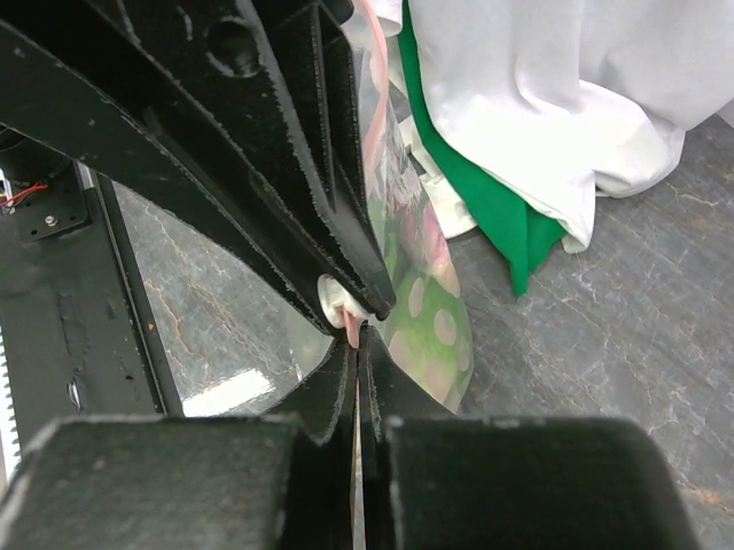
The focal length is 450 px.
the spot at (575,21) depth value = 36.5 centimetres
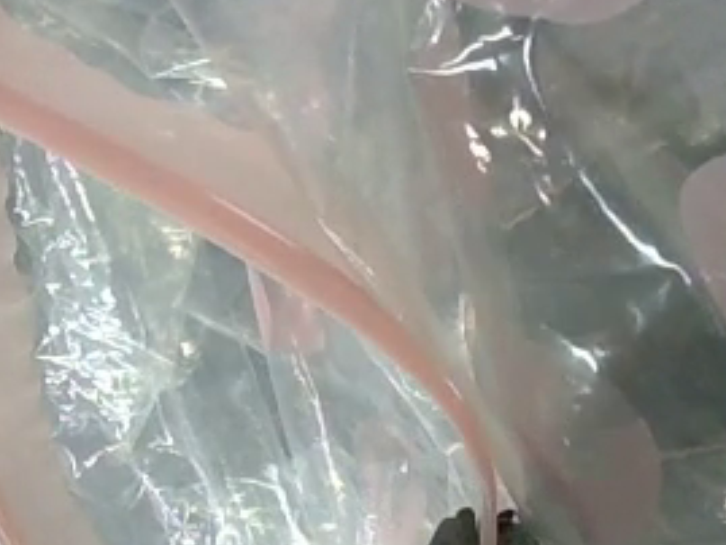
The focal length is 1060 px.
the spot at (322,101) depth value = 16.7 centimetres
